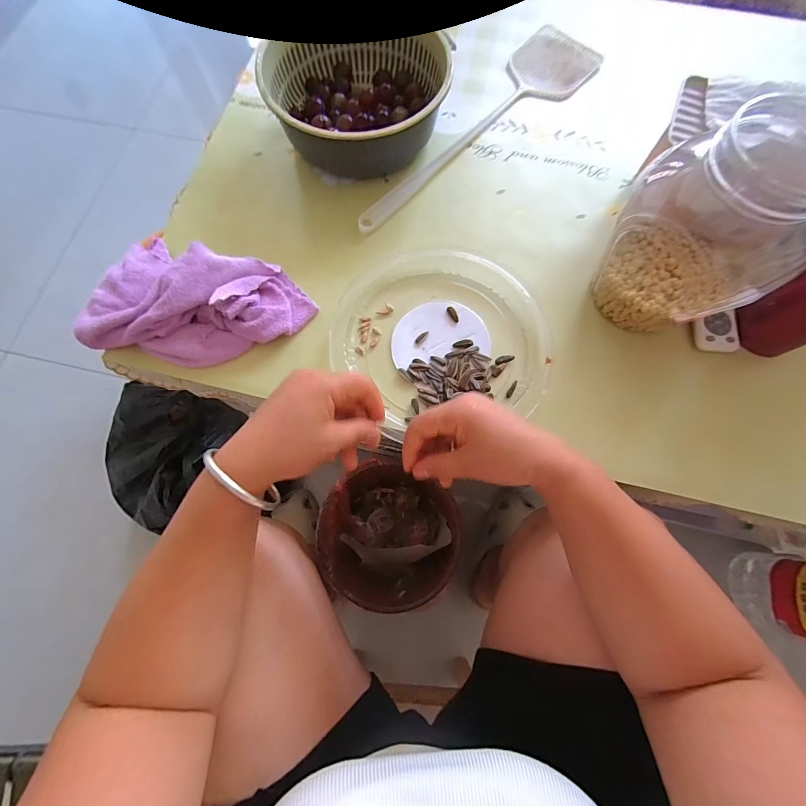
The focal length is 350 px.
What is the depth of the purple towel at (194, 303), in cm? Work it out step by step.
Edges: (97, 284), (305, 326)
True size ≈ 22.9 cm
Size in pixels = √((305 - 97)² + (326 - 284)²) = 212 px
Depth = focal length · true size / size in pixels = 350 · 22.9 / 212 = 37.8 cm
